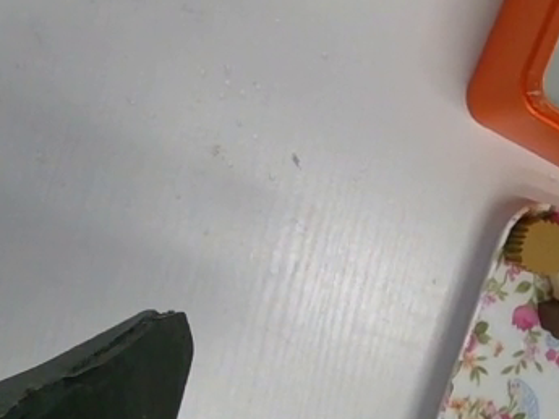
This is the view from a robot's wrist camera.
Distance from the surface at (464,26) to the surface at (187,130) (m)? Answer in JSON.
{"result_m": 0.141}

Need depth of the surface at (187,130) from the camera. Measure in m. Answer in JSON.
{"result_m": 0.310}

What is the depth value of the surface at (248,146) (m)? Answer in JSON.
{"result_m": 0.316}

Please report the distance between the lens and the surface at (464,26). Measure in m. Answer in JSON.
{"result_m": 0.335}

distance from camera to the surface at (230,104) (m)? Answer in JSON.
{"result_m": 0.314}

